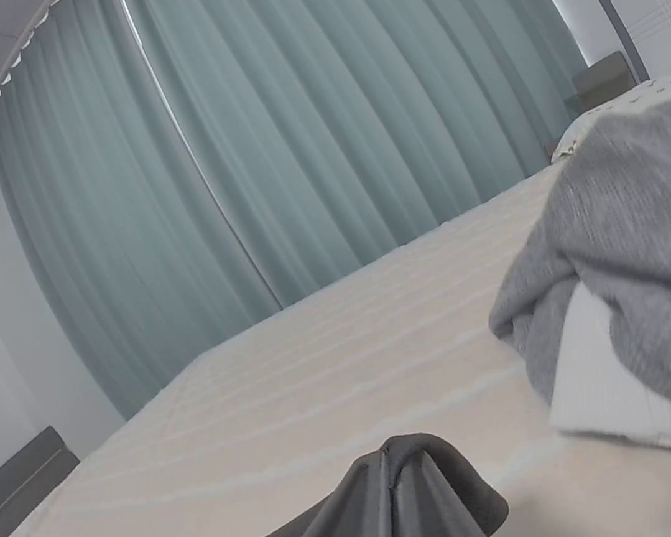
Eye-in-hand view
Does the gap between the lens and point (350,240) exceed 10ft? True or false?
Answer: False.
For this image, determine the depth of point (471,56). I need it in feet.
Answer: 3.6ft.
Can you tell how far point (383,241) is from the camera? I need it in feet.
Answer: 4.3ft.
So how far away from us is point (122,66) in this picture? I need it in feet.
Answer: 4.5ft.
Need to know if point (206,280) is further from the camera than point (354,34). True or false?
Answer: True.
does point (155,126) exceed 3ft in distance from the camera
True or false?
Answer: True.
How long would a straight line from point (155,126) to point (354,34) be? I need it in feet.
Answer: 3.3ft.
